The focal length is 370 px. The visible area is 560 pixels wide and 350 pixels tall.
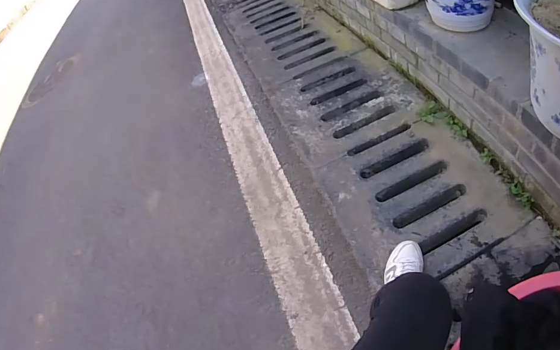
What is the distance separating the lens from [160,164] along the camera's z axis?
4.660 feet

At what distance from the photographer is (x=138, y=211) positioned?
1282mm

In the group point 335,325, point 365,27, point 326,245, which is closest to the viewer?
point 335,325

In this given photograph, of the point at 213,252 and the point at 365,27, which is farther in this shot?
the point at 365,27

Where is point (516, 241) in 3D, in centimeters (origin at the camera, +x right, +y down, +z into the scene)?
(59.9, 16.6, 78.4)

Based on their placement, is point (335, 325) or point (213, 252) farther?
point (213, 252)

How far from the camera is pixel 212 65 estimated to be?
5.762 ft

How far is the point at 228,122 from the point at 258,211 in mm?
470

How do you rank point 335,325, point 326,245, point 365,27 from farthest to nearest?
1. point 365,27
2. point 326,245
3. point 335,325

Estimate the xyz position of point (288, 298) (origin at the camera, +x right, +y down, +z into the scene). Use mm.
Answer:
(21, 316, 908)

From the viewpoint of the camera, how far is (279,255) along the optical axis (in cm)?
100.0

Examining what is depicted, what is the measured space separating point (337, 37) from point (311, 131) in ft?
1.97

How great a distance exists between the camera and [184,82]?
1772 millimetres

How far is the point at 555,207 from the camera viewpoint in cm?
72.8

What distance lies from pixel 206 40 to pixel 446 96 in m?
1.40

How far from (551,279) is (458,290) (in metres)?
0.24

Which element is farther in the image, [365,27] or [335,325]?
[365,27]

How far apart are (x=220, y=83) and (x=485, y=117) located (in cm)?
114.6

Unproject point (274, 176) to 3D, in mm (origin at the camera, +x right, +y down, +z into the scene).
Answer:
(-18, 4, 1186)

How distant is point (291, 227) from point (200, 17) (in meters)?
1.77

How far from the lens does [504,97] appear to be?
0.78 m

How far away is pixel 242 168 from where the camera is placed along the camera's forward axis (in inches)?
49.22

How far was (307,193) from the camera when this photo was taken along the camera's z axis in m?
1.10
